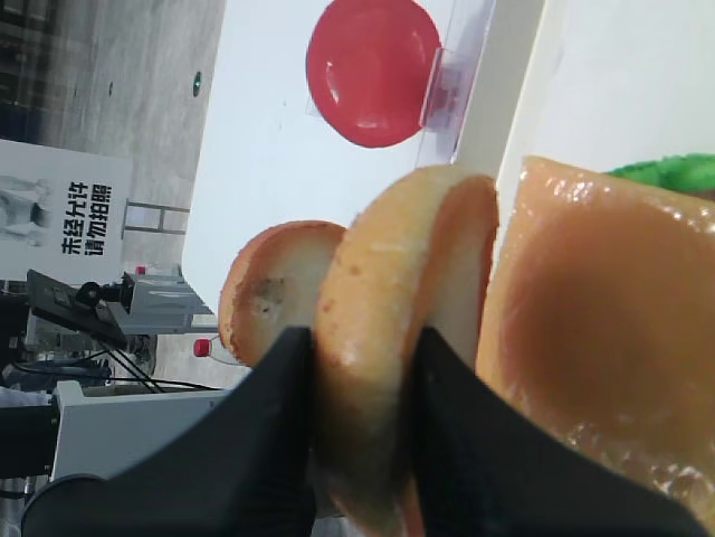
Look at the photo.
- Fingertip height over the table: 141 mm
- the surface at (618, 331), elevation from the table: 62 mm
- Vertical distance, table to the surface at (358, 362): 154 mm
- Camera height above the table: 213 mm
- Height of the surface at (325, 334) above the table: 157 mm
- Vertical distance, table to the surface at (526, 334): 64 mm
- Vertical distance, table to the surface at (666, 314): 61 mm
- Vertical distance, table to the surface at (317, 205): 0 mm
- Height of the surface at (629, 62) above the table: 0 mm
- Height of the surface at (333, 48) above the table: 76 mm
